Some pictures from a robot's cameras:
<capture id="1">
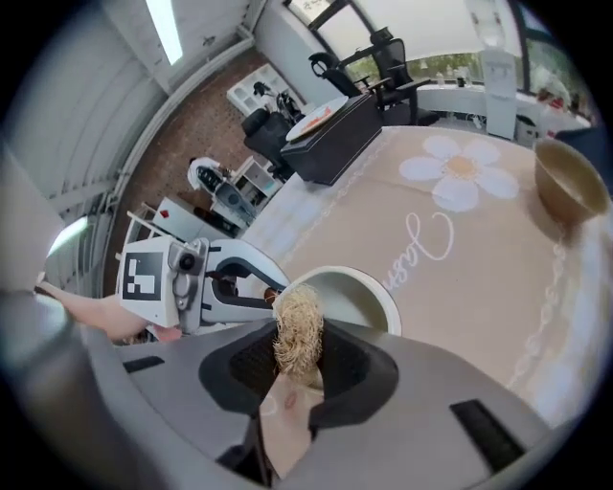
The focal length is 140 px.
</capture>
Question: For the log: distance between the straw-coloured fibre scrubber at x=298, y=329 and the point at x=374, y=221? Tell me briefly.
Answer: Somewhere around 6.5 inches.

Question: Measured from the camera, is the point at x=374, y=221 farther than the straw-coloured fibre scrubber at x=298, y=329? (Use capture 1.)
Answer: yep

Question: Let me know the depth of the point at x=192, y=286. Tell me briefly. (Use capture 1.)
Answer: It's roughly 5.1 inches from the lens.

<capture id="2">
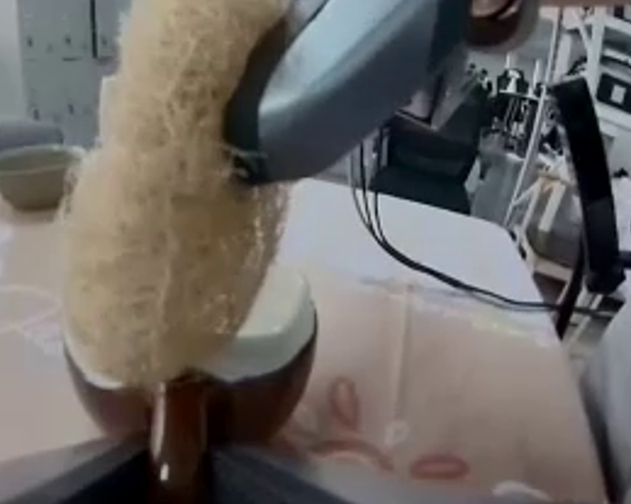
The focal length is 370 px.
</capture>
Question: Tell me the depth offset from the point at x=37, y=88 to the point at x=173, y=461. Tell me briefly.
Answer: -60.4 inches.

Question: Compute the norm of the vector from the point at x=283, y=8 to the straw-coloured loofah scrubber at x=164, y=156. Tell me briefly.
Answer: 1.9 inches or so.

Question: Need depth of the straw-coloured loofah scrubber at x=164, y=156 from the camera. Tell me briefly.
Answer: It's about 2.7 inches away.

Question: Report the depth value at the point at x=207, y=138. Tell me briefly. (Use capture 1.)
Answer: Roughly 79.1 inches.

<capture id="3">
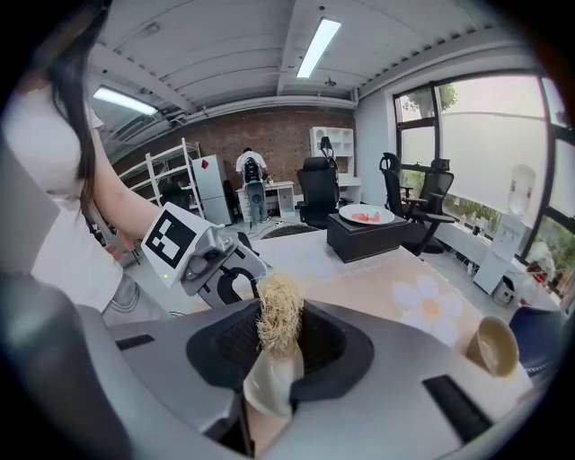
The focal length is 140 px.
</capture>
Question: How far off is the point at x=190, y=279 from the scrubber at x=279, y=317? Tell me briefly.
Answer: About 5.4 inches apart.

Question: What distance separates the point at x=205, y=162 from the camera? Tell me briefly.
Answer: Estimated at 86.6 inches.

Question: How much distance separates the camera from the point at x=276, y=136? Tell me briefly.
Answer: Depth: 103.7 inches.

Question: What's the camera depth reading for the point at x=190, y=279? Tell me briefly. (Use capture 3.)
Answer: Somewhere near 5.9 inches.

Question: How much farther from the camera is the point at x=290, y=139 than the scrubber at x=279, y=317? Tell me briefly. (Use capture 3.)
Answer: Looks like 103.0 inches.

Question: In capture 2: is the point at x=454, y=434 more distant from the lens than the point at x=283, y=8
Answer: yep

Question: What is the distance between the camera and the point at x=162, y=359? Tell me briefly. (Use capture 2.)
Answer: About 3.3 inches.

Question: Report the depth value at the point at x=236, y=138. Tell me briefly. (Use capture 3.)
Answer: Its depth is about 100.7 inches.

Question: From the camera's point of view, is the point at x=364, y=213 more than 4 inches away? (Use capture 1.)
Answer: yep

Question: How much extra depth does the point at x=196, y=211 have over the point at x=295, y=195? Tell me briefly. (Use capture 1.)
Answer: That's about 76.8 inches.

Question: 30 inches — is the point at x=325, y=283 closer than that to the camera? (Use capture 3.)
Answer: yep

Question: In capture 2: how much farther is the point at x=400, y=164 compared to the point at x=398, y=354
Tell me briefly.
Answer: Around 67.0 inches deeper.

